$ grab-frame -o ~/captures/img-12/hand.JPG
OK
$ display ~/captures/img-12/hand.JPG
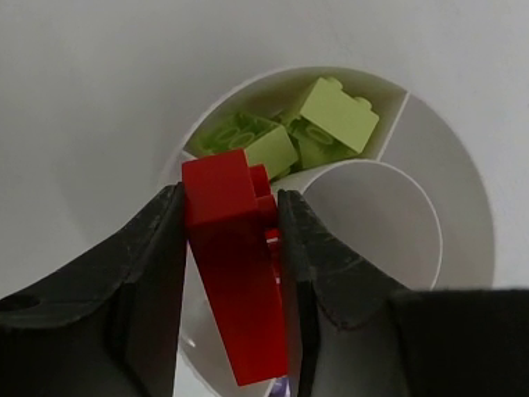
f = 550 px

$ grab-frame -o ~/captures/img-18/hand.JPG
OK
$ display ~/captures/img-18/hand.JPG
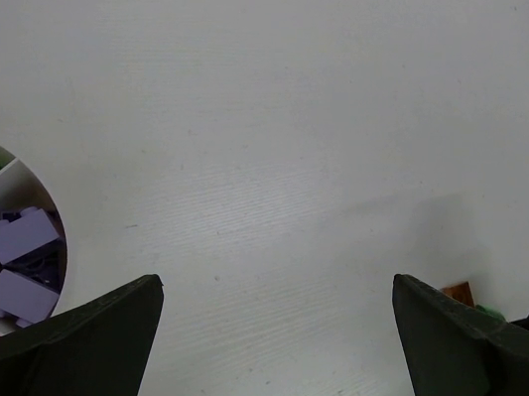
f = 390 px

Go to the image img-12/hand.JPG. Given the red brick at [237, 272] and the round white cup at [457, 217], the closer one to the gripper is the red brick.
